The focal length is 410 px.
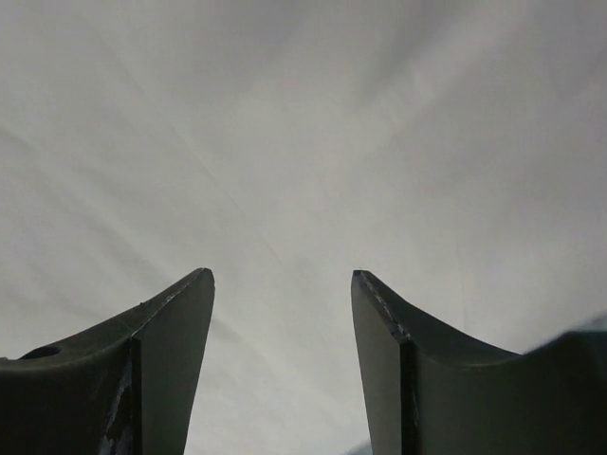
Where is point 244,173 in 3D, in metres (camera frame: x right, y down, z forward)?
(-0.033, -0.030, 0.226)

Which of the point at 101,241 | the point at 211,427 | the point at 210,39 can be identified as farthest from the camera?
the point at 211,427

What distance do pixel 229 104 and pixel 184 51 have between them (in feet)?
0.11

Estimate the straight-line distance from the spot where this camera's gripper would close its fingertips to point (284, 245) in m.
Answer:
0.10

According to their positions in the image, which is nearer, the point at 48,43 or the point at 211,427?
the point at 48,43

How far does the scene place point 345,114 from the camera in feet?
0.70

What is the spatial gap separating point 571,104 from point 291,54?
0.15 metres

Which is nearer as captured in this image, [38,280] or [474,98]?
[474,98]

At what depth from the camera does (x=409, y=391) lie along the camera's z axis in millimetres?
74

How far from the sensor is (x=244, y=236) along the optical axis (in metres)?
0.24

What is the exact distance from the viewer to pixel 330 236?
244 mm

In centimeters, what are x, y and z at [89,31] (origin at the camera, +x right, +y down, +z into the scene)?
(-10.3, -9.4, 19.5)

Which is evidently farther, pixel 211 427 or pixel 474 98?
pixel 211 427

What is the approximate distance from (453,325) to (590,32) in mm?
180

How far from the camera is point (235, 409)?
1.002 ft

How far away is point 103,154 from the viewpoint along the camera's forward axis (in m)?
0.22

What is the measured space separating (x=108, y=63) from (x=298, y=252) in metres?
0.14

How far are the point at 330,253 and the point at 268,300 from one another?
0.05 m

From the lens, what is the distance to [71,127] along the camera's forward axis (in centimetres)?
21.5

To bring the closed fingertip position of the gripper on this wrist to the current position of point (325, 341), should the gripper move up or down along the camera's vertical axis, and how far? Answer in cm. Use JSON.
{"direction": "down", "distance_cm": 5.9}

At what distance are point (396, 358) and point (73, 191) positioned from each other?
0.21 m

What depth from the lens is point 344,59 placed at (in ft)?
0.66

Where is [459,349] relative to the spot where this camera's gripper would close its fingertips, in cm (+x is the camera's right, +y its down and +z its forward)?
(3.5, 0.4, -7.5)

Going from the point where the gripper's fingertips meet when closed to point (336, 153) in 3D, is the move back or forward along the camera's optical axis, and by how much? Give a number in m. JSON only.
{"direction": "forward", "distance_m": 0.072}

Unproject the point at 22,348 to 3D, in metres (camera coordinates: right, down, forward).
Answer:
(-0.195, 0.084, 0.280)

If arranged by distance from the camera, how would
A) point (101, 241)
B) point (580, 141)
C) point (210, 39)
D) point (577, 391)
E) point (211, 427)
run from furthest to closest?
point (211, 427)
point (101, 241)
point (580, 141)
point (210, 39)
point (577, 391)

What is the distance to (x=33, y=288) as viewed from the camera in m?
0.26
